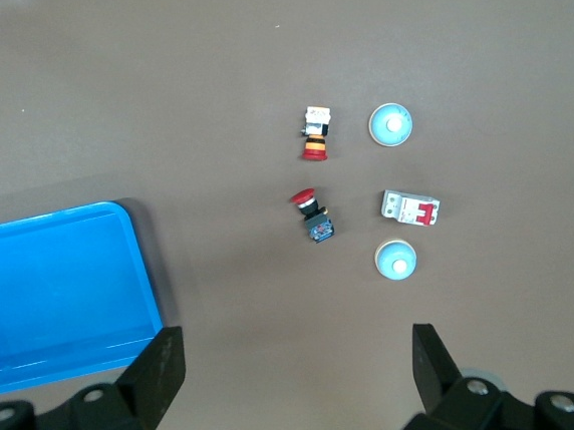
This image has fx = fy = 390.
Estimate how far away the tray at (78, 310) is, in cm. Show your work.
Actual size: about 26.4 cm
Edges: (48, 213), (84, 373)
Size in pixels = sqrt((84 - 48)^2 + (373 - 213)^2) = 164 px
Depth = focal length * actual size / size in pixels = 390 * 26.4 / 164 = 62.8 cm
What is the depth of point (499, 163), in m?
0.605
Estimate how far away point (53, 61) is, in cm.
57.3
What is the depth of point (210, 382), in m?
0.654
